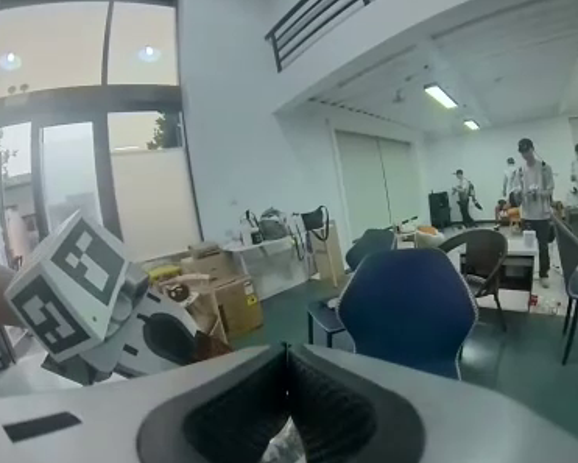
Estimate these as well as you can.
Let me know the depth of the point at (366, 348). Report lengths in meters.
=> 0.869 m
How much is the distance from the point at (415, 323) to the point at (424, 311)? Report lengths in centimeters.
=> 5.7 cm
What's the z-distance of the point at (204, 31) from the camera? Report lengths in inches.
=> 107.9 in
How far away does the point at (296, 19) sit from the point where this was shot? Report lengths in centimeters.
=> 280.1 cm
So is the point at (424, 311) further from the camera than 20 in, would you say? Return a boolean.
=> true
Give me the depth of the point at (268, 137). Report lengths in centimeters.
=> 344.8 cm
